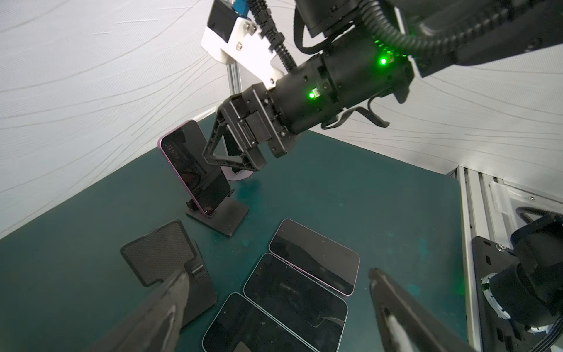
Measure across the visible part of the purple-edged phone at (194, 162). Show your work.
Actual size ≈ 14.3 cm
Endpoints: (174, 129), (220, 203)
Size in pixels = sqrt((220 - 174)^2 + (203 - 129)^2) = 87 px
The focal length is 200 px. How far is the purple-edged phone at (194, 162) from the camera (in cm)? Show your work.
Distance from the camera = focal length * actual size / size in pixels = 200 * 14.3 / 87 = 32.9 cm
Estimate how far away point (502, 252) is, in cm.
33.7
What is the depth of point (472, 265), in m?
0.330
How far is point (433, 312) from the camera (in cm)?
28.6
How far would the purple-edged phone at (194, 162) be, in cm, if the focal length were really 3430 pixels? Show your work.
Distance from the camera = focal length * actual size / size in pixels = 3430 * 14.3 / 87 = 563.8 cm
